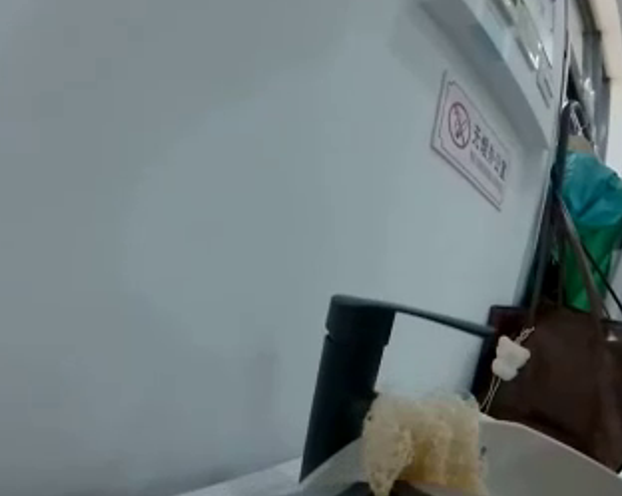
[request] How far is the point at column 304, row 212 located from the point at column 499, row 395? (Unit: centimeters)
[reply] around 50.7 cm
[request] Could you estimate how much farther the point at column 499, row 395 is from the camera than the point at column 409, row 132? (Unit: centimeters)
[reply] around 10.7 cm
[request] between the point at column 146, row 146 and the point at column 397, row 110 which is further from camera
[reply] the point at column 397, row 110
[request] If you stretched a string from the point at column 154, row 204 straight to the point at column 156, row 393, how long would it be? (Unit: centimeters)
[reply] around 13.1 cm
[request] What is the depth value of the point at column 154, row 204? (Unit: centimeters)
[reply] around 20.2 cm
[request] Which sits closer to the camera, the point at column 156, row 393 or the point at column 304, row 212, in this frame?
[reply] the point at column 156, row 393
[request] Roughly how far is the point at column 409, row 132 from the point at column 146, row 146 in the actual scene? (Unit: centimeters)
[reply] around 26.8 cm
